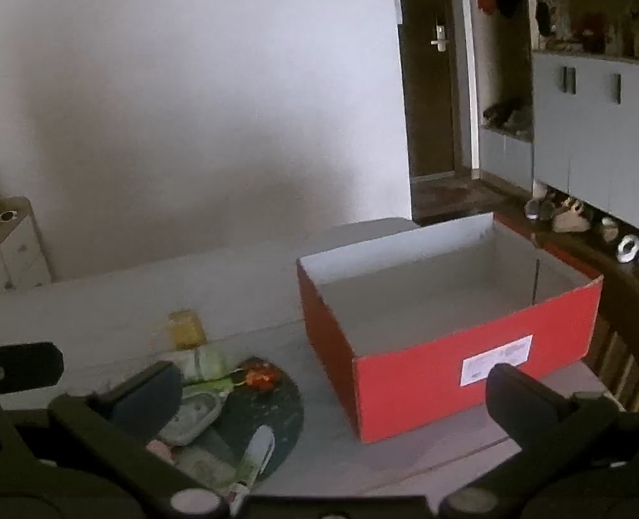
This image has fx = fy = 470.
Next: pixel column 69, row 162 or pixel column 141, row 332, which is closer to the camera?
pixel column 141, row 332

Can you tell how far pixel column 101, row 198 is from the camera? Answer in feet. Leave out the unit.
4.5

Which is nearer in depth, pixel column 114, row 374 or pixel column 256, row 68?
pixel column 114, row 374

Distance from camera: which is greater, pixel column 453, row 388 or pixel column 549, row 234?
pixel column 549, row 234

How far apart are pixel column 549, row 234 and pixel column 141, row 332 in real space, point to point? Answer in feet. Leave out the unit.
7.7

